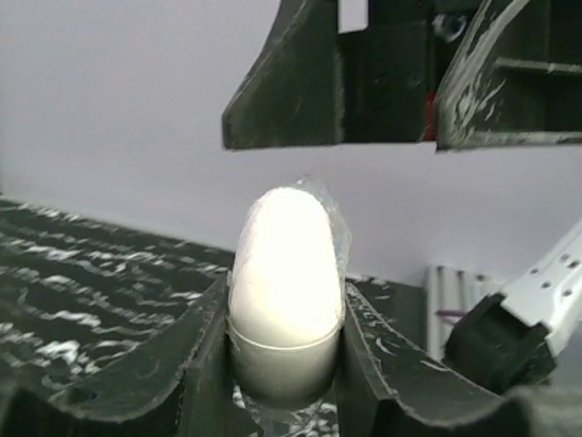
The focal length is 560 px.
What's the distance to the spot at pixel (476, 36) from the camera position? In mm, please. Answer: approximately 157 mm
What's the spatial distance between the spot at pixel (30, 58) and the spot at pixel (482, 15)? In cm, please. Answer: approximately 80.6 cm
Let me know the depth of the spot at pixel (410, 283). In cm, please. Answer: approximately 85.7 cm
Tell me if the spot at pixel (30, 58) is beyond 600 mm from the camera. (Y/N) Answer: Y
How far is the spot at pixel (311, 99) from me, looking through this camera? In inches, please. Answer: approximately 9.0 in
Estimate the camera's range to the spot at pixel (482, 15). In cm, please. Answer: approximately 16.3 cm
